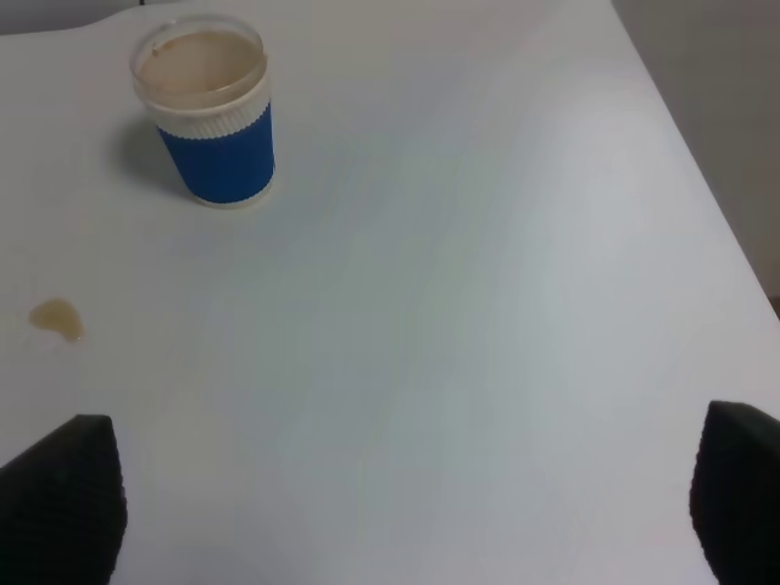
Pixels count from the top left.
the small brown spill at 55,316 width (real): 2 centimetres
